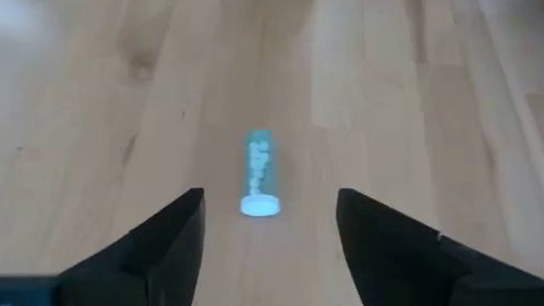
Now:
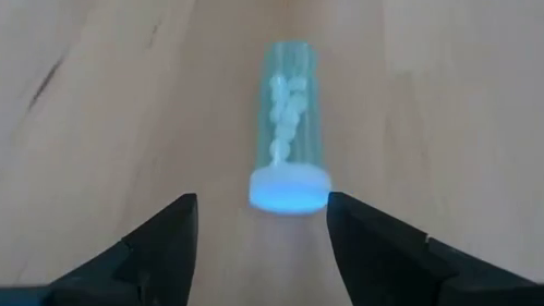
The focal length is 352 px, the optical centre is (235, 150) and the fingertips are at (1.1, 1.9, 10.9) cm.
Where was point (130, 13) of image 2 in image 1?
[167, 105]
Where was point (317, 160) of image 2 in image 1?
[274, 192]
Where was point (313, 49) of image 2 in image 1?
[269, 127]
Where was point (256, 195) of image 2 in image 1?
[244, 207]
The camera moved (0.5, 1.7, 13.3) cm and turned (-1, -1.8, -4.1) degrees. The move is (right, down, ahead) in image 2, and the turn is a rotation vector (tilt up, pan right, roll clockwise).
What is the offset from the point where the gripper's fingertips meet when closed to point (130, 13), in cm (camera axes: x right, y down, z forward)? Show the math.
Same point in image 1: (167, 105)
Lens distortion: small
With the camera's turn undone = (167, 105) rotated by (1, 1.8, 4.1) degrees = (182, 95)
Parallax in y = 95 − 13 = 82 px
Pixels from centre = 95 − 150 = -55 px
Depth = (focal length × move down − pixels from centre × move ahead) / parallax = (352 × 1.7 − (-55) × 13.3) / 82 = (598.4 − (-731.5)) / 82 = 1329.9 / 82 = 16.2 cm
Right of the camera = (x − centre x) × depth / focal length = (130 − 235) × 16.2 / 352 = -4.8 cm
Down from the camera = (y − centre y) × depth / focal length = (13 − 150) × 16.2 / 352 = -6.3 cm
Offset = (right, down, depth) − fingertips = (-4.8, -6.3, 16.2) − (1.1, 1.9, 10.9) = (-5.9, -8.2, 5.3) cm
Between the fingers? no
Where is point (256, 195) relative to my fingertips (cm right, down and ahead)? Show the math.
Same point in image 1: (244, 207)
Lens distortion: small
With the camera's turn undone = (244, 207) rotated by (1, 1.8, 4.1) degrees = (251, 202)
Parallax in y = 202 − 195 = 7 px, too small to triangulate
Depth by eye ≈ 11.3 cm
Right of the camera = (x − centre x) × depth / focal length = (256 − 235) × 11.3 / 352 = 0.7 cm
Down from the camera = (y − centre y) × depth / focal length = (195 − 150) × 11.3 / 352 = 1.4 cm
Offset = (right, down, depth) − fingertips = (0.7, 1.4, 11.3) − (1.1, 1.9, 10.9) = (-0.4, -0.5, 0.4) cm
Between the fingers? maybe
